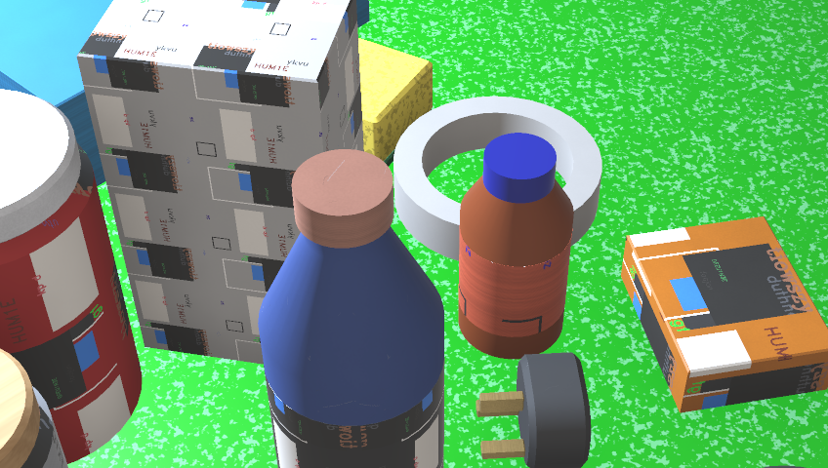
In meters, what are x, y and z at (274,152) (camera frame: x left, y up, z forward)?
(0.053, 0.031, 0.490)

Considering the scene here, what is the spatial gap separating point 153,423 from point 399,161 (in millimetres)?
182

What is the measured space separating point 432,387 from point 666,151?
30.9 cm

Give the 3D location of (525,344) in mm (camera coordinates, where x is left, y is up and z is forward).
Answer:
(-50, -49, 575)

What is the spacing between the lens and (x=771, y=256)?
587 millimetres

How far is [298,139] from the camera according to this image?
0.484m

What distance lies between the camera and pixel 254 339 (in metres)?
0.569

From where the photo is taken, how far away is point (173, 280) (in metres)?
0.553

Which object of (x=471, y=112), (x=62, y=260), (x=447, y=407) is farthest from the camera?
(x=471, y=112)

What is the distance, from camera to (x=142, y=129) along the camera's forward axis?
49.6 centimetres

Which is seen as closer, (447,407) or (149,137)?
(149,137)

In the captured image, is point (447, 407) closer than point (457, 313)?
Yes

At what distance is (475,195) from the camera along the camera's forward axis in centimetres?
54.3

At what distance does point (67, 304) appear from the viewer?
0.485 m

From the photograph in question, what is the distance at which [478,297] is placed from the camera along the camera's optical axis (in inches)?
22.15

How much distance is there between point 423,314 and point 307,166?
0.200 feet

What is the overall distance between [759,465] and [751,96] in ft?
0.841
